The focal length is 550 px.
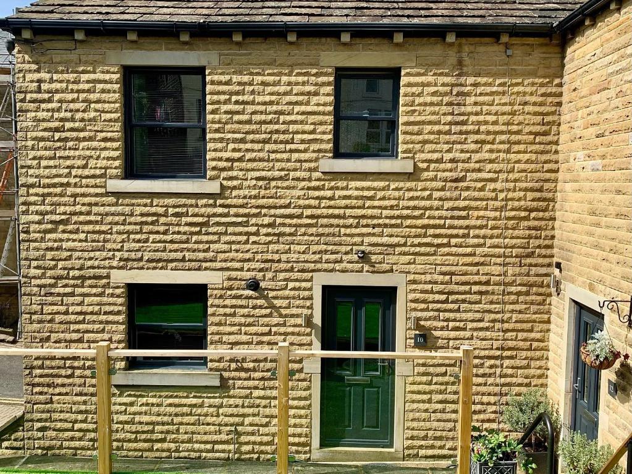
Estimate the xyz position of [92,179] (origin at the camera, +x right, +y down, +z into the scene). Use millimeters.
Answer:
(-2959, -760, 7240)

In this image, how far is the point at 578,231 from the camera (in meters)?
6.41

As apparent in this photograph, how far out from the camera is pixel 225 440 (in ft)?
21.2

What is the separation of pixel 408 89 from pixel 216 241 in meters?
3.20

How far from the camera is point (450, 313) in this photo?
7280 millimetres

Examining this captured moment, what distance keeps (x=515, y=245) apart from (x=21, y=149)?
6619mm

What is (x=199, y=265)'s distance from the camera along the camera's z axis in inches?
287

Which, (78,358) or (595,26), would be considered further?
(78,358)

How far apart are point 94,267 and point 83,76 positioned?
8.20 feet

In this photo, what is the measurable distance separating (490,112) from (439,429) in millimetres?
4200

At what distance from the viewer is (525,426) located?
703 centimetres

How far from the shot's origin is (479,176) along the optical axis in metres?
7.14

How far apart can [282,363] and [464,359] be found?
1923 mm

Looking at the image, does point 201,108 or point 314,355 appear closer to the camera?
point 314,355

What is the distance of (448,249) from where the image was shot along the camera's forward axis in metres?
7.22

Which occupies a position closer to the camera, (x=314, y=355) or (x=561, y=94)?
(x=314, y=355)

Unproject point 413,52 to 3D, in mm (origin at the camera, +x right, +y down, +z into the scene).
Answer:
(1255, -2366, 7031)

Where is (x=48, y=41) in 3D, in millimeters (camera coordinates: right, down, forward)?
(-3461, -2526, 7080)

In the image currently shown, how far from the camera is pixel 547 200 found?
7.14 m

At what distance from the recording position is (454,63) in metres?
7.04

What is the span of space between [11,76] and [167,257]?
7113 mm
